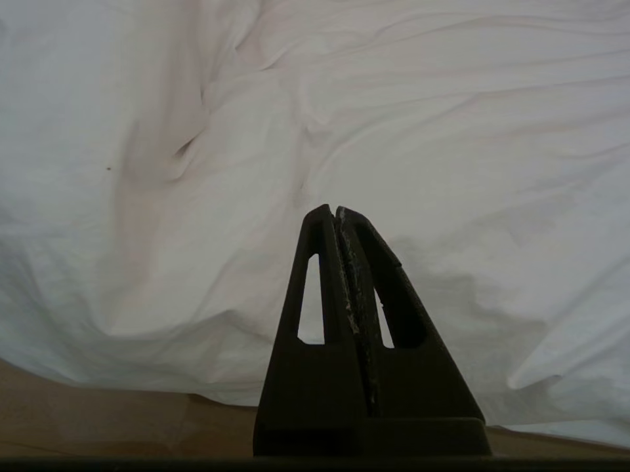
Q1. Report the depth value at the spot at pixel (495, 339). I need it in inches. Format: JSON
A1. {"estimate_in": 12.4}

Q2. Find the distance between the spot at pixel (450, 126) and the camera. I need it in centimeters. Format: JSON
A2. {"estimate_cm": 35.3}

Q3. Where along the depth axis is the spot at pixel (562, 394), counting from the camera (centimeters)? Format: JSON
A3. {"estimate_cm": 31.9}

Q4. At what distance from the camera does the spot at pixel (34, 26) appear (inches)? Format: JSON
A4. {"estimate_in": 9.8}

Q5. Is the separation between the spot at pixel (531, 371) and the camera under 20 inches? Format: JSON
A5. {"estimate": true}

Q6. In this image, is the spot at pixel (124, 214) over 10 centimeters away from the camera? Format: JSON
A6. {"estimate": true}

